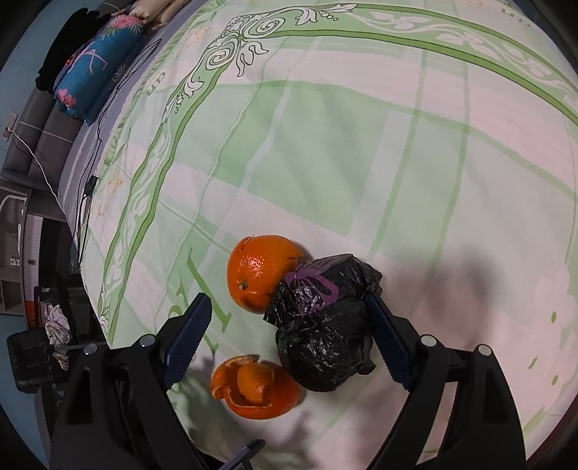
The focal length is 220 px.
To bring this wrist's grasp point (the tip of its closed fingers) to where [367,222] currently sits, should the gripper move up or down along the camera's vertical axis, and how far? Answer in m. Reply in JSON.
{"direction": "up", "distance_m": 0.045}

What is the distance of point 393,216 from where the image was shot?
0.137 metres

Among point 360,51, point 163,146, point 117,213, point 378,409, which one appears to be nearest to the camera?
point 378,409

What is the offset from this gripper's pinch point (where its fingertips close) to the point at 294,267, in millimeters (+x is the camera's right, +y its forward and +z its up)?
(3, 8, 16)

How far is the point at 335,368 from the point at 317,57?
0.869 feet

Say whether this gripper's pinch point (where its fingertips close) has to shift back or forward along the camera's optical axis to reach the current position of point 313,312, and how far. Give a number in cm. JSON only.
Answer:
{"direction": "back", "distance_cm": 2.4}

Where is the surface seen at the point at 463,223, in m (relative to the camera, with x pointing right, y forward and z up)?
(0.117, 0.115, 0.008)

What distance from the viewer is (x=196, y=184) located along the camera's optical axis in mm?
218

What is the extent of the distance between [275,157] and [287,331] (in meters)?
0.139

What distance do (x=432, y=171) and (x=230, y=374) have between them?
0.684 feet

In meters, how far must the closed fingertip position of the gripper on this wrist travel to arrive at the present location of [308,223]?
0.057

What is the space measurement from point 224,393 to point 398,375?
12.4 cm

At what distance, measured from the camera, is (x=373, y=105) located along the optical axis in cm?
15.0

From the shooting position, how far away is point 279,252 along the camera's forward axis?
0.138 m

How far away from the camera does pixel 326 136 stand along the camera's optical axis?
16.4 centimetres

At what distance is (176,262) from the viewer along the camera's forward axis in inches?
8.35

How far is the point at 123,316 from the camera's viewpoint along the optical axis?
24.0 centimetres

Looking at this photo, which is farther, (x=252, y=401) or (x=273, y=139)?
(x=273, y=139)

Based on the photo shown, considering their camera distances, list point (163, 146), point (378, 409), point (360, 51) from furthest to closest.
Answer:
point (163, 146)
point (360, 51)
point (378, 409)

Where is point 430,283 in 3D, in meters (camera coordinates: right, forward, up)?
(0.092, 0.121, -0.031)

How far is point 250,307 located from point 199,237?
0.098m

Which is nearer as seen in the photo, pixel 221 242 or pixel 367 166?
pixel 367 166

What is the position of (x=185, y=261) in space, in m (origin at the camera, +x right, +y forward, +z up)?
(-0.103, 0.205, -0.026)

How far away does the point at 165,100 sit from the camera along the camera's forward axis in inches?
11.21

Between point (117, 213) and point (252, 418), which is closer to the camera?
point (252, 418)

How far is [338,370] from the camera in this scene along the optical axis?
9.1 cm

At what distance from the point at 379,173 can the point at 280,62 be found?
0.577 feet
